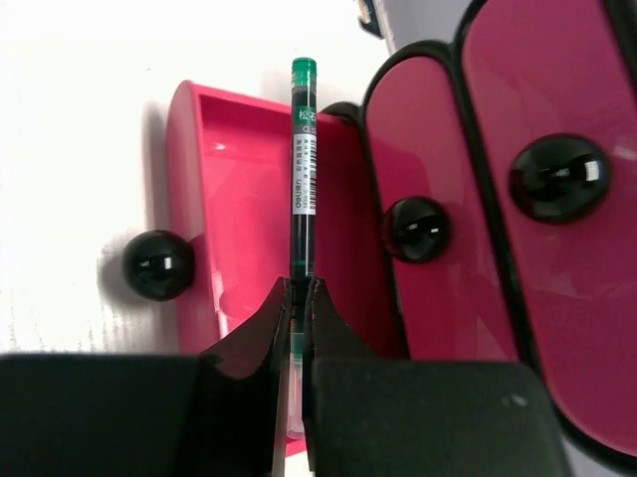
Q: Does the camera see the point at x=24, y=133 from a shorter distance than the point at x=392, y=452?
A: Nope.
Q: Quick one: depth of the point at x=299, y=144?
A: 13.3 cm.
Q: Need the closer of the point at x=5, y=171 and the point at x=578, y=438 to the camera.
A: The point at x=578, y=438.
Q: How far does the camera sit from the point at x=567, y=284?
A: 13.5 cm.
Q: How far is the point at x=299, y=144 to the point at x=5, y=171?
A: 12.4 cm.
